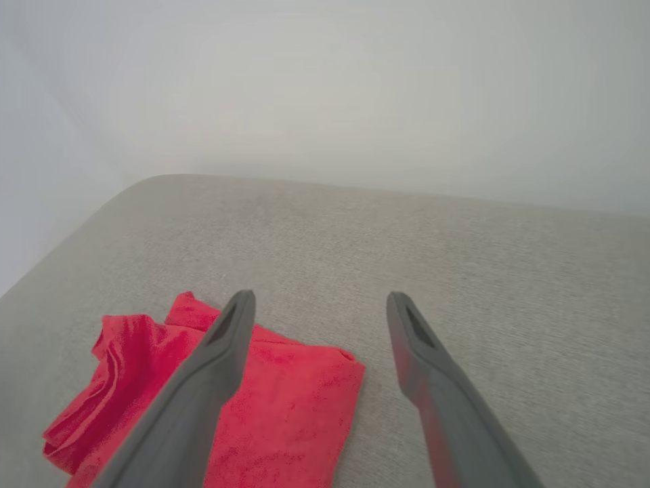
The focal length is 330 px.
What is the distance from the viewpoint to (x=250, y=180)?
0.539 metres

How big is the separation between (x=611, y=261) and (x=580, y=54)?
9.74 inches

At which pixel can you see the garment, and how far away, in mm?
(284, 407), 211 mm

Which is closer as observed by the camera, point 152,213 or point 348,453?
point 348,453

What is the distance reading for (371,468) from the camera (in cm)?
21.8

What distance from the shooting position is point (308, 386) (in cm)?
22.2

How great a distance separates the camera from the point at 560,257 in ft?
0.986

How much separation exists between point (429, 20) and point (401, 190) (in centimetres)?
25.3

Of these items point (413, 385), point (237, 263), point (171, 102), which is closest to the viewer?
point (413, 385)

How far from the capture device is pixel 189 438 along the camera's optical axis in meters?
0.063

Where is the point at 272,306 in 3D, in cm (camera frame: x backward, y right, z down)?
(-32.5, -5.2, 6.1)

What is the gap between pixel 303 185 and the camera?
48.1 cm

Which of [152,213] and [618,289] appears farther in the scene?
[152,213]

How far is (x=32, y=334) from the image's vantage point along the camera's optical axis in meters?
0.406

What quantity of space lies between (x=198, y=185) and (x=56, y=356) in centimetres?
32.1

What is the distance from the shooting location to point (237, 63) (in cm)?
54.4

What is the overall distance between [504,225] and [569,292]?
0.304 feet

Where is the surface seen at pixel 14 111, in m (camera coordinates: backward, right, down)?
(-0.744, -0.742, -0.317)
